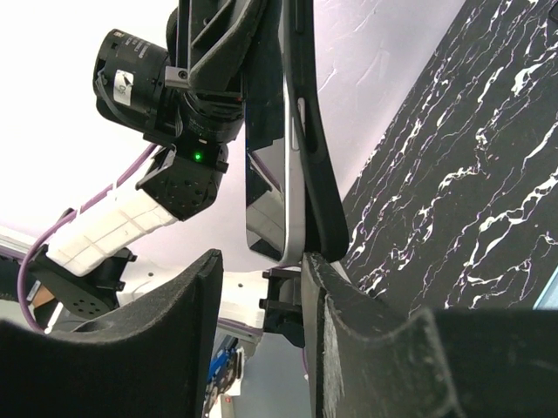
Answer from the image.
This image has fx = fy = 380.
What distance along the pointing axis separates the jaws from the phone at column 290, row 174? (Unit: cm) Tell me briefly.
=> About 1.5 cm, forward only.
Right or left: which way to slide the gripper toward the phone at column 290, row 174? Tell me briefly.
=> right
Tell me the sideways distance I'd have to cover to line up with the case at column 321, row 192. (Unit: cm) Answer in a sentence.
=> I'd say 2.3 cm to the right.
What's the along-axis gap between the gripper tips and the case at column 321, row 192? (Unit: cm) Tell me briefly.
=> About 1.1 cm, forward only.
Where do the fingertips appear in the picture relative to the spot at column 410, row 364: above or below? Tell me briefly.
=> The fingertips appear above the spot at column 410, row 364 in the picture.
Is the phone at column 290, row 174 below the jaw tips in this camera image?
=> No.
